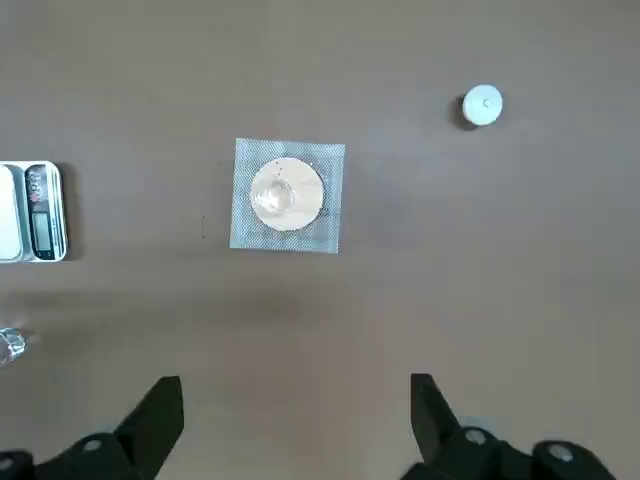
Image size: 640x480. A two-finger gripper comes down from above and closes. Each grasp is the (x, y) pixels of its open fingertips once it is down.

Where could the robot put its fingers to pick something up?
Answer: [[463, 86], [489, 131]]

